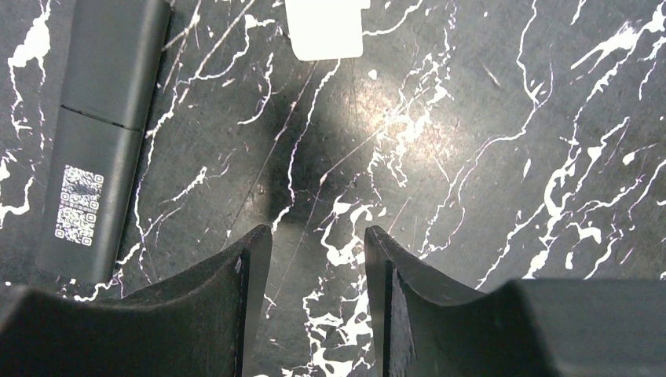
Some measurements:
depth of the surface at x=189, y=49 ... 17.0 cm
the surface at x=189, y=299 distance from the surface at x=382, y=243 ... 6.5 cm
dist the surface at x=585, y=86 to the surface at x=189, y=49 ... 20.9 cm
the surface at x=422, y=237 distance from lens ... 20.1 cm
camera depth of the surface at x=189, y=299 ... 6.9 cm
the surface at x=615, y=260 depth ... 21.1 cm
Distance (the surface at x=422, y=237, the surface at x=353, y=89) ... 9.4 cm
